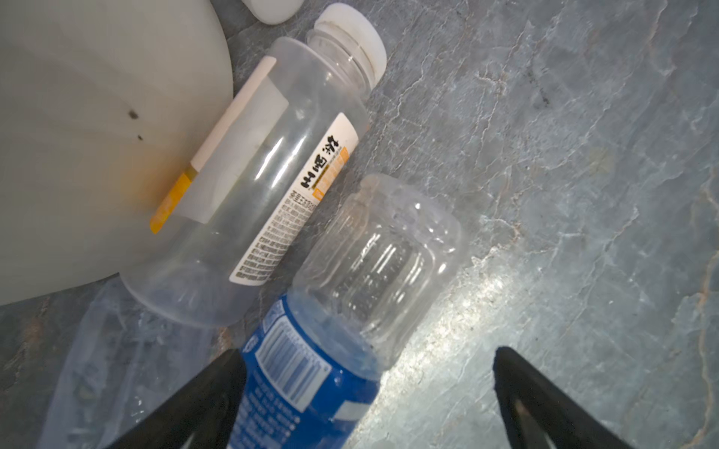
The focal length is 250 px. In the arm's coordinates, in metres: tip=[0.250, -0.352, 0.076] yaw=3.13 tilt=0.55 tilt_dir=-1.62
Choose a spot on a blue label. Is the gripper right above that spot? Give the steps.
Blue label: pixel (305, 403)
Spot straight below the gripper: (361, 355)
Gap right in the picture ~ -0.022 m
Gap up in the picture ~ -0.012 m
Picture right, in the arm's axes = (cos(yaw), sin(yaw)) = (cos(3.13), sin(3.13)) = (-1.000, 0.012)
Picture up, in the arm's axes = (-sin(yaw), cos(yaw)) = (-0.012, -1.000)
Move = gap right * picture right + gap up * picture up = -0.022 * (-1.000, 0.012) + (-0.012) * (-0.012, -1.000) = (0.022, 0.012) m
Target = tip + move = (0.250, -0.352) + (0.022, 0.012) = (0.272, -0.340) m
Length of the move = sqrt(0.022**2 + 0.012**2) = 0.025 m
Lined up (within 0.02 m)? 0.025 >= 0.02, so no
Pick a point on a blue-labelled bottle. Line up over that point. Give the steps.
Blue-labelled bottle: pixel (330, 337)
Spot straight below the gripper: (361, 355)
Gap right in the picture ~ -0.013 m
Gap up in the picture ~ 0.009 m
Picture right, in the arm's axes = (cos(yaw), sin(yaw)) = (cos(3.13), sin(3.13)) = (-1.000, 0.012)
Picture up, in the arm's axes = (-sin(yaw), cos(yaw)) = (-0.012, -1.000)
Move = gap right * picture right + gap up * picture up = -0.013 * (-1.000, 0.012) + 0.009 * (-0.012, -1.000) = (0.013, -0.009) m
Target = tip + move = (0.250, -0.352) + (0.013, -0.009) = (0.263, -0.361) m
Length of the move = sqrt(0.013**2 + (-0.009)**2) = 0.016 m
Lined up before moving (within 0.02 m)? 0.016 < 0.02, so yes
